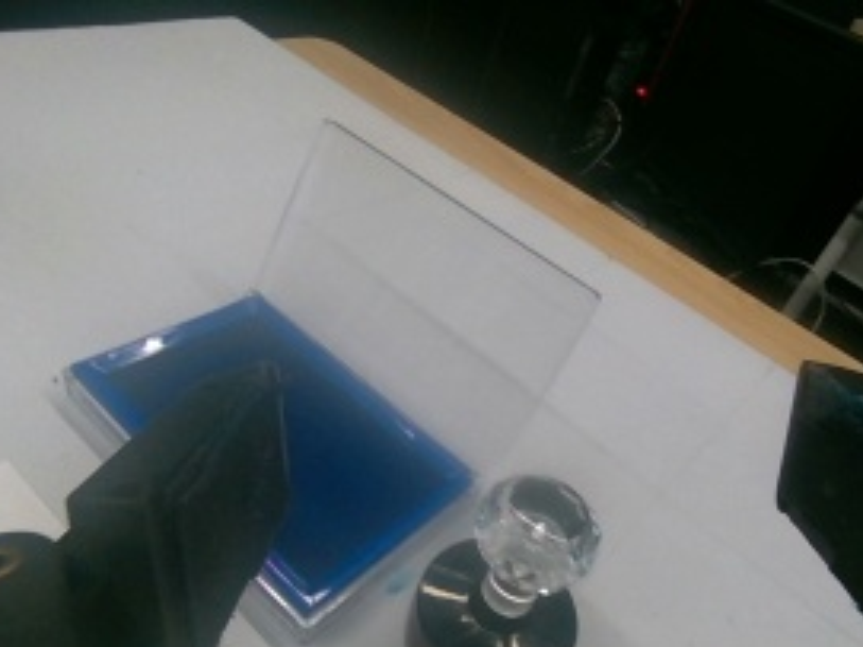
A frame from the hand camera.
gripper opening for the crystal knob ... 3 centimeters
depth to the crystal knob ... 18 centimeters
